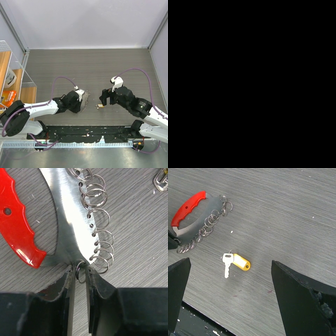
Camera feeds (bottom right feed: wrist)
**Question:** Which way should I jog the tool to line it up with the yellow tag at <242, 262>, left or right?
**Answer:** Right

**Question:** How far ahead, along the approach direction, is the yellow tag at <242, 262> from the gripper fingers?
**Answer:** 89 millimetres

